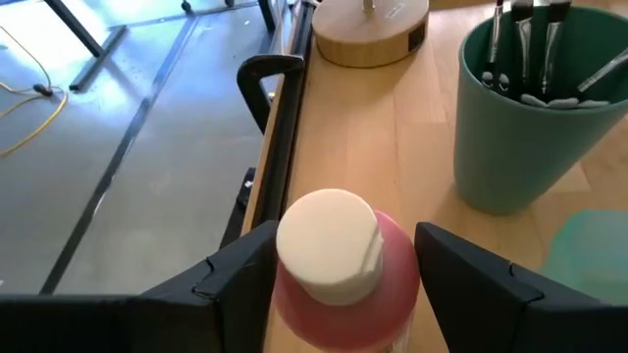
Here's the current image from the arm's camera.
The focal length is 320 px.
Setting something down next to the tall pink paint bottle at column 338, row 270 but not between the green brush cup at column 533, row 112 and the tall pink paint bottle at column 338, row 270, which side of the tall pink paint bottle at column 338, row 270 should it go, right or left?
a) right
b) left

b

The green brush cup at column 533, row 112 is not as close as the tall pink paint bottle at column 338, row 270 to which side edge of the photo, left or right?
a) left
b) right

a

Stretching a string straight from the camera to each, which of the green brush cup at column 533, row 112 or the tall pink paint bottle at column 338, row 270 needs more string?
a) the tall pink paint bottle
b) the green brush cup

b

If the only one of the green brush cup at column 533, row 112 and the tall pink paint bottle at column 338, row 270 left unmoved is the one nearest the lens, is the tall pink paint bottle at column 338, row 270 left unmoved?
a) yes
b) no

a

